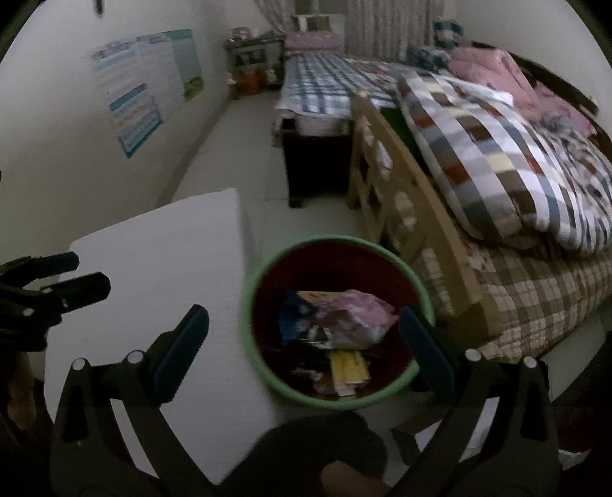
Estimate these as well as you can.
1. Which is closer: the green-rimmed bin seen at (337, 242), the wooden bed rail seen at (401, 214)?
The green-rimmed bin
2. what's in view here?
Beds with checked bedding, a white tabletop, posters on the wall, a round bin with wrappers in it, and the gripper.
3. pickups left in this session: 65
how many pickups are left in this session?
65 pickups
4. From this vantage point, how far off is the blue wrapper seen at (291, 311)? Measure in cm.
35.6 cm
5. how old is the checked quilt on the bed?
Can't tell its age from a photo.
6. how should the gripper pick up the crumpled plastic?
pinch a raised fold gently
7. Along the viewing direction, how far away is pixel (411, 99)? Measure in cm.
57.0 cm
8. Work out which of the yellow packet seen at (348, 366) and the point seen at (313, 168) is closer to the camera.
The yellow packet
